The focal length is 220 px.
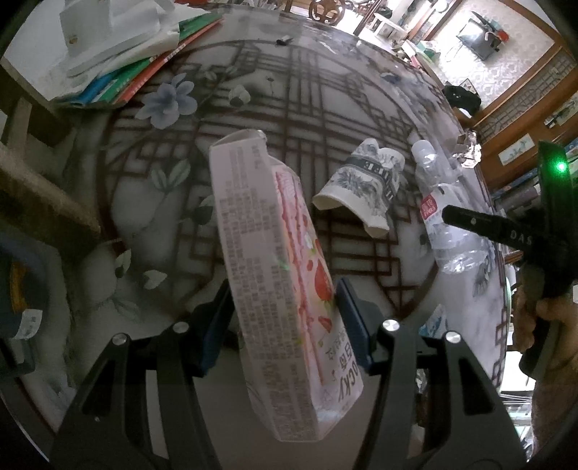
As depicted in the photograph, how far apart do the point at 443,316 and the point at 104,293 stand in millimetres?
279

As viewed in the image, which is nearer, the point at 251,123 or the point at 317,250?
the point at 317,250

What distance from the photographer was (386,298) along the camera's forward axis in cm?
18.1

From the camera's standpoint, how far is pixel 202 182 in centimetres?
16.8

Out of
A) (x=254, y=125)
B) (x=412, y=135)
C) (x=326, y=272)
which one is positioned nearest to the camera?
(x=326, y=272)

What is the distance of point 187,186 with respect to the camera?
16.3cm

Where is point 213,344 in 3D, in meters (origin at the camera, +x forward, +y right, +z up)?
(0.074, -0.029, -0.046)

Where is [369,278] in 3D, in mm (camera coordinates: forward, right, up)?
(182, 72, -45)

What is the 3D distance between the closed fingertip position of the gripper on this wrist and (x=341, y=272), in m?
0.06

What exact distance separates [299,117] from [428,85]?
520mm

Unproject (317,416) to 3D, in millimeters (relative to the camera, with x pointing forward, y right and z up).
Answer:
(69, 13, -82)

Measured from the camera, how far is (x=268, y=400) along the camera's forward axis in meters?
0.07

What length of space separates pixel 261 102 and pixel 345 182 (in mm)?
135

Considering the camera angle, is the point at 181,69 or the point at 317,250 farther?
the point at 181,69

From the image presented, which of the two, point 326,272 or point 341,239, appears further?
point 341,239

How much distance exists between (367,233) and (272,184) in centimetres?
14.3

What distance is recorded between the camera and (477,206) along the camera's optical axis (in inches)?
11.65

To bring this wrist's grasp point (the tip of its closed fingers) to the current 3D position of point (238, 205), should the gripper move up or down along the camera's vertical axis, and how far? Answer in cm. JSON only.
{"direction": "up", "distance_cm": 4.2}

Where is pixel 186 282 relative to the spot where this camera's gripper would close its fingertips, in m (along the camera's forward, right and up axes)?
(0.010, -0.070, -0.004)

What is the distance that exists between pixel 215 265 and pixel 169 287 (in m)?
0.04

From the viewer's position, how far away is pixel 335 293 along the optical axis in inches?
4.62

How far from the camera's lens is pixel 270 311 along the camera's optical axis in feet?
0.25

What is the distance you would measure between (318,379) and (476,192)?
44.0 centimetres

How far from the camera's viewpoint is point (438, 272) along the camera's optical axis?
211mm

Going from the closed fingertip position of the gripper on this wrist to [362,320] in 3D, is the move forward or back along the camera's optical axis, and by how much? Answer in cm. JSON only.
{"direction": "back", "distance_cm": 4.8}

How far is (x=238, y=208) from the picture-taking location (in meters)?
0.08

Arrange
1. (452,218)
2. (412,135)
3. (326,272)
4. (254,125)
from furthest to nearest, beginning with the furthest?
(412,135) > (254,125) > (452,218) > (326,272)
